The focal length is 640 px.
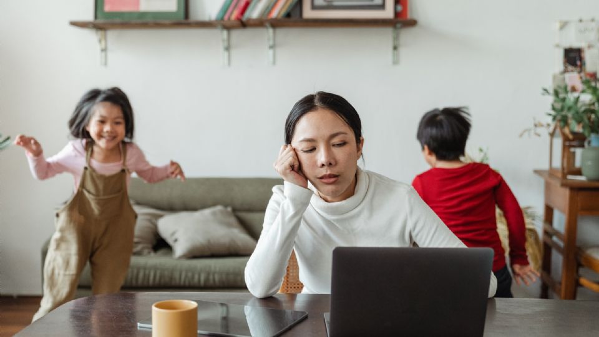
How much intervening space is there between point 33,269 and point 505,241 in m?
2.60

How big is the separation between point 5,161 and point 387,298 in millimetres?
3237

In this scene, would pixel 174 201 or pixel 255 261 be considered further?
pixel 174 201

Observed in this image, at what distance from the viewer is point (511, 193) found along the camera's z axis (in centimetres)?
230

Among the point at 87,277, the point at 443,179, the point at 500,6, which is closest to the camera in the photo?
the point at 443,179

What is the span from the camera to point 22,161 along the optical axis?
3.65 meters

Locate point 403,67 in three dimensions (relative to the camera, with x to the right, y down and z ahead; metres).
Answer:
(0.58, -0.56, 3.56)

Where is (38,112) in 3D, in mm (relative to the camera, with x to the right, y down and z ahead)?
(-1477, -317, 3633)

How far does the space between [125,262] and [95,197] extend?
0.30m

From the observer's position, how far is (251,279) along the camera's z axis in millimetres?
1391

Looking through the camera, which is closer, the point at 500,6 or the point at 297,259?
the point at 297,259

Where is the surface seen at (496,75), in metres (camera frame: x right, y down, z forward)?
(1.09, -0.51, 3.54)

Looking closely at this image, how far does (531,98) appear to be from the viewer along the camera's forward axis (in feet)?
11.6

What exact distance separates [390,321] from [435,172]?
4.55 feet

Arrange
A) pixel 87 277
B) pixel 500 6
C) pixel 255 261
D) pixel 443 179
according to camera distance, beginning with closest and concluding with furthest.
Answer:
1. pixel 255 261
2. pixel 443 179
3. pixel 87 277
4. pixel 500 6

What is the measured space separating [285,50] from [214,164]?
30.0 inches

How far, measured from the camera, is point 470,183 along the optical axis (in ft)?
7.46

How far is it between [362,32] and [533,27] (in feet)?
3.04

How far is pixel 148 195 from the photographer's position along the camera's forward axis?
344cm

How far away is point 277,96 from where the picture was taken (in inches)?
142

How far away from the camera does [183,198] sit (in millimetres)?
3430

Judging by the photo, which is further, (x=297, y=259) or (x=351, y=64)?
(x=351, y=64)

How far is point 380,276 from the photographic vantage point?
0.97m
